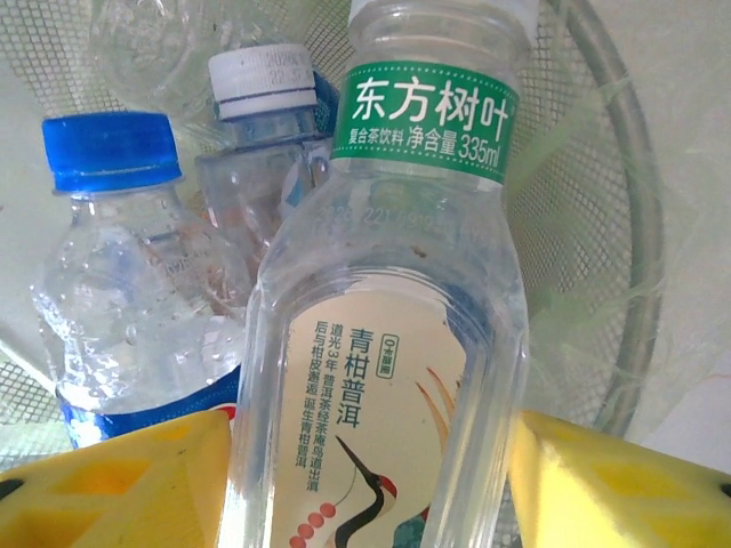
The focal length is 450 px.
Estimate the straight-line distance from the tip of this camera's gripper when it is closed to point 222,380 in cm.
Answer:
4.8

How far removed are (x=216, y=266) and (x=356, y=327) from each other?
0.205 feet

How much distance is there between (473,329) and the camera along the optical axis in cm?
7.5

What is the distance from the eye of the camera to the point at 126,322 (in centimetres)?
10.9

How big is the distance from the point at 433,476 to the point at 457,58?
7.4cm

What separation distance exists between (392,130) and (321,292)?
0.032m

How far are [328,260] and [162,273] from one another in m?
0.057

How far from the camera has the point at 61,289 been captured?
109mm

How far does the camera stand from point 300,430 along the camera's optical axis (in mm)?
77

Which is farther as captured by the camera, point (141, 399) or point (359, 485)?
point (141, 399)

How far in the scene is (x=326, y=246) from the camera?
7.8 centimetres

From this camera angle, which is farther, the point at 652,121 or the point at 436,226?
the point at 652,121

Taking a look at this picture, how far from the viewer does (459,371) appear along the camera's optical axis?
0.245 ft

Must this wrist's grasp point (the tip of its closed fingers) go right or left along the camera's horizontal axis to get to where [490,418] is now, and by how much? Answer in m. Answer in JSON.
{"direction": "right", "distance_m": 0.021}

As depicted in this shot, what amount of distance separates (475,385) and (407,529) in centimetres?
2.8

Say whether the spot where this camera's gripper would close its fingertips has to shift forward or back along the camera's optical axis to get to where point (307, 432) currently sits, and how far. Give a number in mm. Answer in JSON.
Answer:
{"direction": "back", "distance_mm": 18}

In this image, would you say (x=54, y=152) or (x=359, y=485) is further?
(x=54, y=152)

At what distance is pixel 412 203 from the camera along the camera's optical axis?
80 millimetres

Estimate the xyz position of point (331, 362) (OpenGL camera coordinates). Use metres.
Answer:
(-0.005, -0.015, -0.075)

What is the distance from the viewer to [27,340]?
191 mm

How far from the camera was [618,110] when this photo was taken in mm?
122

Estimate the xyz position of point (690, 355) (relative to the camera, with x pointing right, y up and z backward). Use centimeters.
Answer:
(8.5, -2.1, -11.5)

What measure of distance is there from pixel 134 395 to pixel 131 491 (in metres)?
0.054

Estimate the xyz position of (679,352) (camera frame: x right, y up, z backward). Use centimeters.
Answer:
(8.3, -2.1, -11.7)

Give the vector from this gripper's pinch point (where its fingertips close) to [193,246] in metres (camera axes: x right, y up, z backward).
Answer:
(-0.046, 0.041, -0.025)
